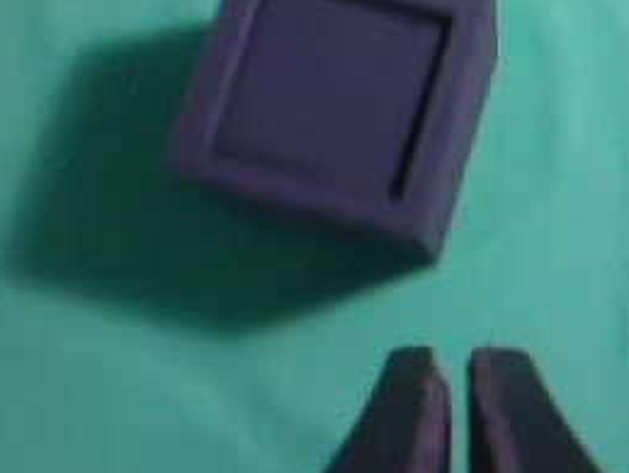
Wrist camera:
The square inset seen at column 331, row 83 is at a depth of 0.359m.
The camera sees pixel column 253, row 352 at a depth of 0.433m.
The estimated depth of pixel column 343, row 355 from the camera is 0.427m.
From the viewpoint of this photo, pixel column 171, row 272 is 0.442m away.
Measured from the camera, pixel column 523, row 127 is 0.427m away.
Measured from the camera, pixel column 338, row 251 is 0.432m away.
